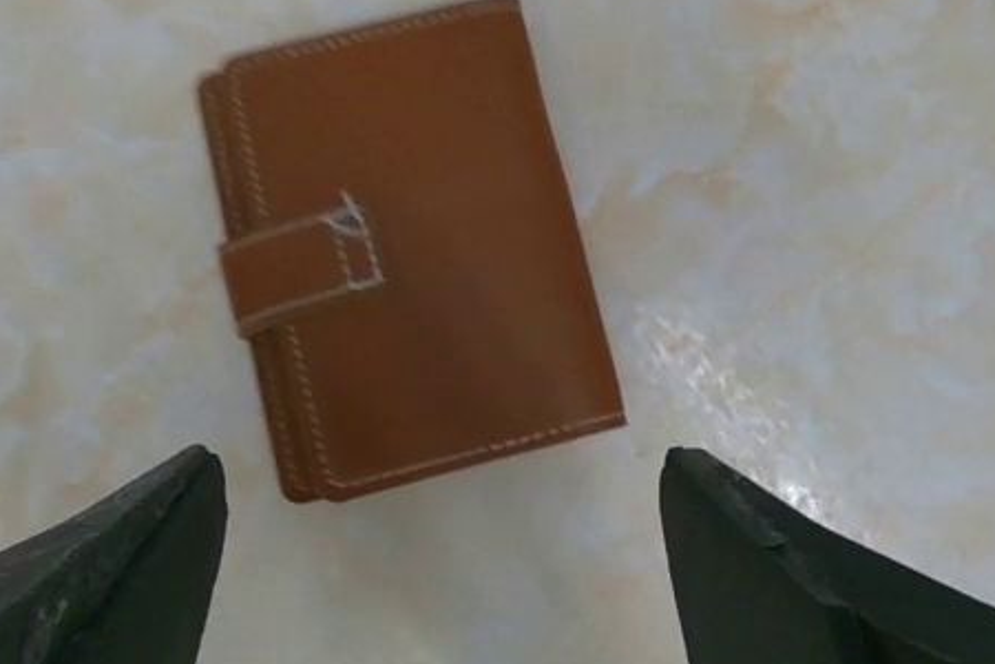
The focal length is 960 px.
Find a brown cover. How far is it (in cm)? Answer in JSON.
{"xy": [410, 282], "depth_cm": 21.0}
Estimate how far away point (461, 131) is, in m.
0.216
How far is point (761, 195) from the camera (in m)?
0.229
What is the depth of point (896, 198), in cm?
22.7
